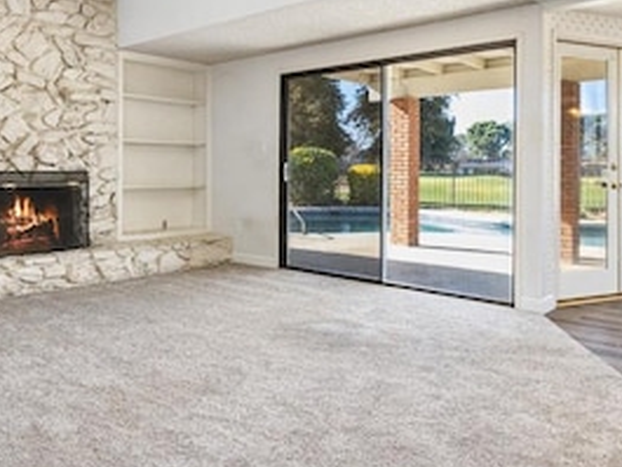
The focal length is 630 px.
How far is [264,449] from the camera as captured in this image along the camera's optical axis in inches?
101

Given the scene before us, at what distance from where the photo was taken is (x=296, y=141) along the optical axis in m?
6.87

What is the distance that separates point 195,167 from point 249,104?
1151 mm

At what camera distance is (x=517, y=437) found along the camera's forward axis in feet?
8.97

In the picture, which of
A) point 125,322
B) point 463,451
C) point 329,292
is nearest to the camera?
point 463,451

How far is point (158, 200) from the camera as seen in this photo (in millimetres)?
7491

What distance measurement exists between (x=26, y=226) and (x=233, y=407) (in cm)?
377

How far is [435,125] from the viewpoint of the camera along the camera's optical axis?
7.32 metres

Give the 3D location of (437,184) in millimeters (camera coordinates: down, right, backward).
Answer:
(-630, 1514, -7668)

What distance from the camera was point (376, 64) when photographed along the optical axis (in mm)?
5999

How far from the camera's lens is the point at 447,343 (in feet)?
13.5

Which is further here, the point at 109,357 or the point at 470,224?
the point at 470,224

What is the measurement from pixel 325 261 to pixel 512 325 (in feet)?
9.48

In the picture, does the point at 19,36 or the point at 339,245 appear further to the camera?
the point at 339,245

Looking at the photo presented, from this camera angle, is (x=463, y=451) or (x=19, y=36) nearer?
(x=463, y=451)

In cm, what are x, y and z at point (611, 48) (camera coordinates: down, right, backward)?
(-161, 256, -539)

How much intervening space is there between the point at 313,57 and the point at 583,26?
2.56 metres

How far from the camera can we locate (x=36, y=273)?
18.2ft

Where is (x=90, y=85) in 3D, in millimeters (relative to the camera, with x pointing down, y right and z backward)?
(-1563, -2316, -6376)

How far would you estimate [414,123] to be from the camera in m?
7.38

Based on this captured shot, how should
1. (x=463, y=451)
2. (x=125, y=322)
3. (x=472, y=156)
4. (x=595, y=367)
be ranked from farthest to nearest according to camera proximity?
(x=472, y=156), (x=125, y=322), (x=595, y=367), (x=463, y=451)

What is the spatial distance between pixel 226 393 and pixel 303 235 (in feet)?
13.4

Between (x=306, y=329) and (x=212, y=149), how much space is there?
376 cm
